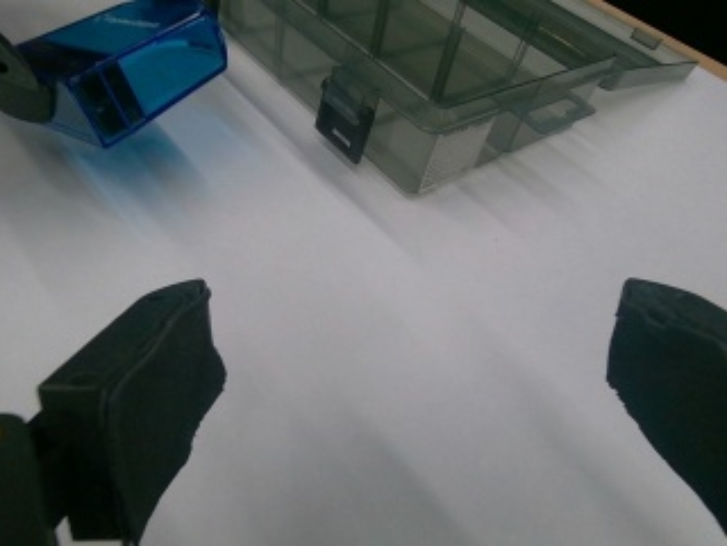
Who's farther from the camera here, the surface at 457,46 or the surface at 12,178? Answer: The surface at 457,46.
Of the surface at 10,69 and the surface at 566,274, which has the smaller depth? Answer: The surface at 10,69.
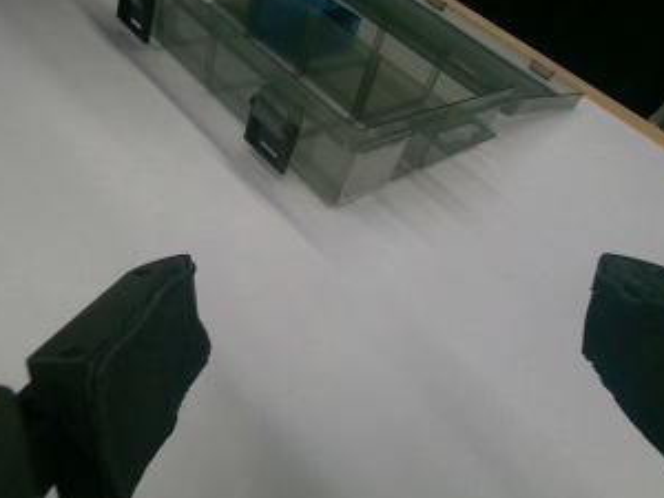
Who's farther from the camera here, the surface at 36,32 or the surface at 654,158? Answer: The surface at 654,158.
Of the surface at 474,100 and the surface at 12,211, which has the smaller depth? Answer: The surface at 12,211.
